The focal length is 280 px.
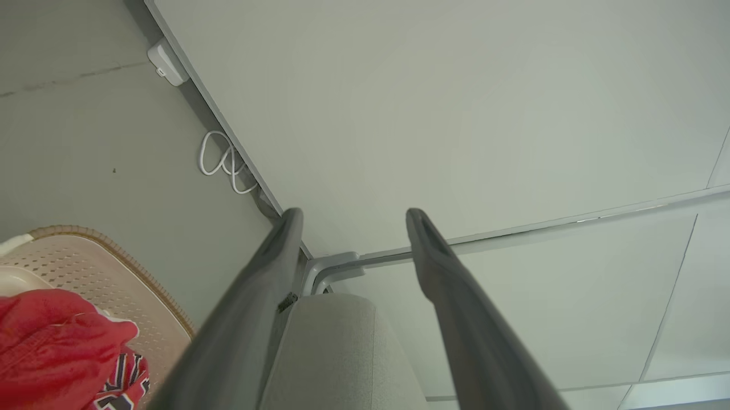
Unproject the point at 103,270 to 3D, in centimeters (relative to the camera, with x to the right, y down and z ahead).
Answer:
(-33.6, 9.5, 34.1)

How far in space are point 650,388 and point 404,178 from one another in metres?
1.68

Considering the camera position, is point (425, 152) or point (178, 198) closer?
point (178, 198)

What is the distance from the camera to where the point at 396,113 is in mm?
658

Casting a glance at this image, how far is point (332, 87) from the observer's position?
0.63 m

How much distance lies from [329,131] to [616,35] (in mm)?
636

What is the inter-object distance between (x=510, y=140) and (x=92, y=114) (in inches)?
34.00

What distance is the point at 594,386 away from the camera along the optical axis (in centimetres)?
129.9

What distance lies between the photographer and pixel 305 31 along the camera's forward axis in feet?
1.88

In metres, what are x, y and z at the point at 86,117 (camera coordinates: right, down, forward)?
(-0.486, -0.139, 0.460)

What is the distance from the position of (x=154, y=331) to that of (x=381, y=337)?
17.59 inches

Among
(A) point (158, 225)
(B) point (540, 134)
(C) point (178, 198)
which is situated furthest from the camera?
(B) point (540, 134)

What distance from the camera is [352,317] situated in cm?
65.4

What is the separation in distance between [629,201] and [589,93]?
1.189 feet

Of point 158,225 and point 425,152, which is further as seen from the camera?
point 425,152

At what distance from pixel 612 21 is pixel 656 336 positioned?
1.25m

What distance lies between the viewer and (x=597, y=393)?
1.32m

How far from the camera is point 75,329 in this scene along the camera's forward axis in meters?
0.29

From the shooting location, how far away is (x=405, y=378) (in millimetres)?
678

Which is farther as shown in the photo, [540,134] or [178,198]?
[540,134]

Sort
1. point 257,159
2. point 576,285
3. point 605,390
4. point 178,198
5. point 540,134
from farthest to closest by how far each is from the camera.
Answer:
1. point 605,390
2. point 576,285
3. point 257,159
4. point 540,134
5. point 178,198

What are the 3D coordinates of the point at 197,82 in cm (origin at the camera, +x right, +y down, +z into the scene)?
(-39.8, -27.2, 64.5)

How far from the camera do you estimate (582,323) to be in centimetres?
102.7
